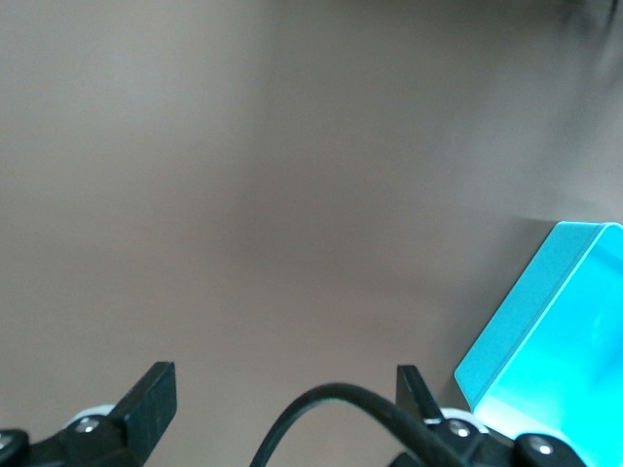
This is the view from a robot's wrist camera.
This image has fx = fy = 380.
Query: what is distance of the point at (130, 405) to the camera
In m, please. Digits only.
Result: 0.117
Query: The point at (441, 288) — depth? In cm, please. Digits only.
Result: 56.9
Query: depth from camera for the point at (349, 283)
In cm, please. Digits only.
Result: 56.4
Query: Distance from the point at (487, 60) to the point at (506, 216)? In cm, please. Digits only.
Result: 22.1
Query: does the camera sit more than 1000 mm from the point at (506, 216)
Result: no
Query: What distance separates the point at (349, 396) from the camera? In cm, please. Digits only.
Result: 11.0
